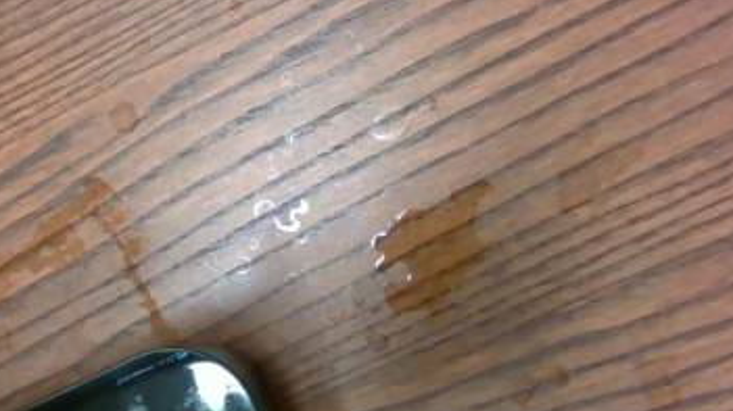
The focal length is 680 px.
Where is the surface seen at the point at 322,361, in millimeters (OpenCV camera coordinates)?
(-14, 51, 216)

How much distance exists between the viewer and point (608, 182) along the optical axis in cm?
21.5

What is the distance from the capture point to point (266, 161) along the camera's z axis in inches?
8.54

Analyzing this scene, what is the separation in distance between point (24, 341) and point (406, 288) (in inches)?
5.17

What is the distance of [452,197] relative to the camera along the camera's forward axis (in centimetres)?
21.6

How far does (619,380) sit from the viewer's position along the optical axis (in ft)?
0.70

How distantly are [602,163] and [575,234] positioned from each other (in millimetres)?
23

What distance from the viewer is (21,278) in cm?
21.8

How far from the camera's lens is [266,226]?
0.22 metres

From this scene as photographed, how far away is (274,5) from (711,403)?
18.1 centimetres

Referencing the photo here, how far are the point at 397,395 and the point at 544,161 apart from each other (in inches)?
3.36

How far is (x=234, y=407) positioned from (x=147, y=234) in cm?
6.4

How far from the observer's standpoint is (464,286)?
216 mm

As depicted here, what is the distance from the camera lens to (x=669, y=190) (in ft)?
0.71

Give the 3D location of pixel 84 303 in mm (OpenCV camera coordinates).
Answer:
(-95, 33, 218)

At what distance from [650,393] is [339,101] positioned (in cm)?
13.1

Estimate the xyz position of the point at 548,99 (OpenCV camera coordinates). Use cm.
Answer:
(5.4, -3.2, 21.6)

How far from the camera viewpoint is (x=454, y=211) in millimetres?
216
